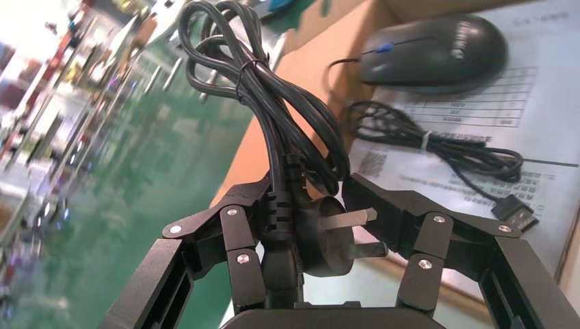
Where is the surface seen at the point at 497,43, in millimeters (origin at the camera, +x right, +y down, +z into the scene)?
(141, -85, 201)

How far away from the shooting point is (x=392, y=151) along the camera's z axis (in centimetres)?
26.2

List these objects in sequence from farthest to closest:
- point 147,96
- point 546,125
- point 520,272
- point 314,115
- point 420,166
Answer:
point 147,96 > point 420,166 > point 546,125 > point 314,115 > point 520,272

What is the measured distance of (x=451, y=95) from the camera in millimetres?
239

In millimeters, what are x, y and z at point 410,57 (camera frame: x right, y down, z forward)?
(92, -84, 227)

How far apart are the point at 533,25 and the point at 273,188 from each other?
8.85 inches

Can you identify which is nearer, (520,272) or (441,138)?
(520,272)

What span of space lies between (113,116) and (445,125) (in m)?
3.43

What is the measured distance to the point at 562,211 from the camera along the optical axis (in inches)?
6.53

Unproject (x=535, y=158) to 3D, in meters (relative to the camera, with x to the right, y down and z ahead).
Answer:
(0.153, -0.006, 0.184)

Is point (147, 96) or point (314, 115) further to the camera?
point (147, 96)

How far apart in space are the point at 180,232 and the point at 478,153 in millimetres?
191

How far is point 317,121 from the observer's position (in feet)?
0.48

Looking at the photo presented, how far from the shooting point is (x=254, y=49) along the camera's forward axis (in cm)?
15.4

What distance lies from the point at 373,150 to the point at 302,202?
15.9 centimetres

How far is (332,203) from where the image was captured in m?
0.14

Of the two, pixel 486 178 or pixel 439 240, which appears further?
pixel 486 178

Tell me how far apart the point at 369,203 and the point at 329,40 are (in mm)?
223

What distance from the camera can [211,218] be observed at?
0.396 feet

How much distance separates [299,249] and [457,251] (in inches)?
2.42

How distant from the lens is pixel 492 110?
0.698 feet

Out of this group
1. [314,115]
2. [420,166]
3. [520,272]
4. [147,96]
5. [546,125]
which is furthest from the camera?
[147,96]

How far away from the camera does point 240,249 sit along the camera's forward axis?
0.10 meters
